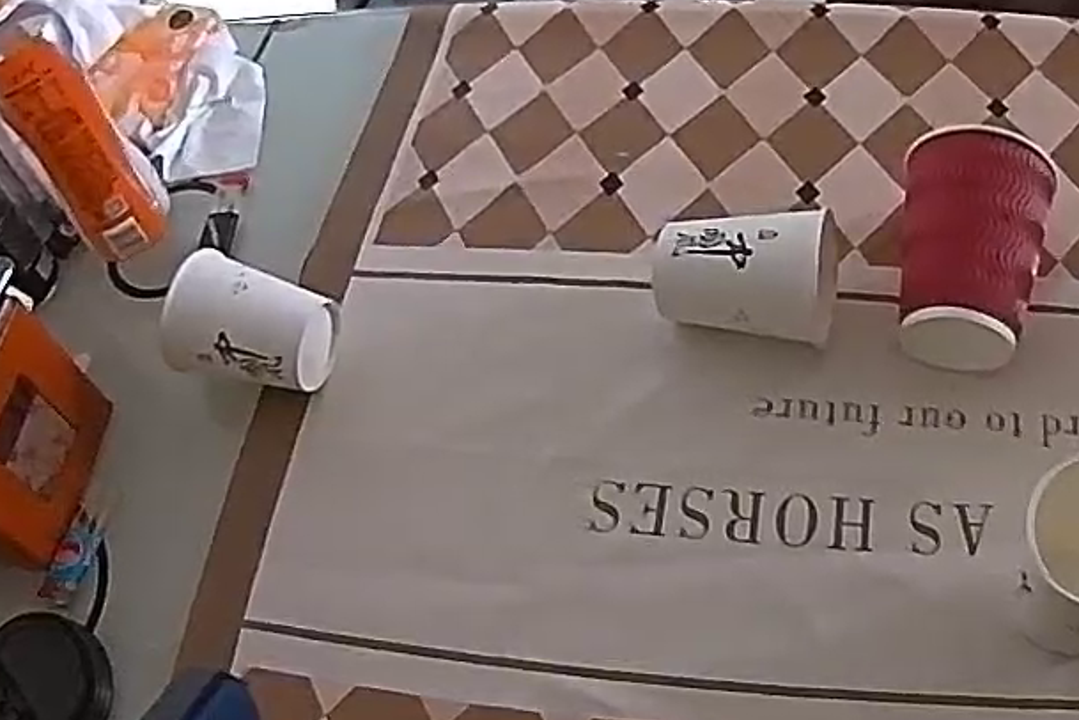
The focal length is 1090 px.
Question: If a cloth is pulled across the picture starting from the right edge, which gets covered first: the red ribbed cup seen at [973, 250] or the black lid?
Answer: the red ribbed cup

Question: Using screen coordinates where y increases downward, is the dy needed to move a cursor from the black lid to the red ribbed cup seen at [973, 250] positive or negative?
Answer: negative

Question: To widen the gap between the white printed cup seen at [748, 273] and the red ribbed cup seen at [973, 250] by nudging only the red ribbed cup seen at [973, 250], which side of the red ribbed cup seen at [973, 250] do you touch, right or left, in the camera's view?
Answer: left

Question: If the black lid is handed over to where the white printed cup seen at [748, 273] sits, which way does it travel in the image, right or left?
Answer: right

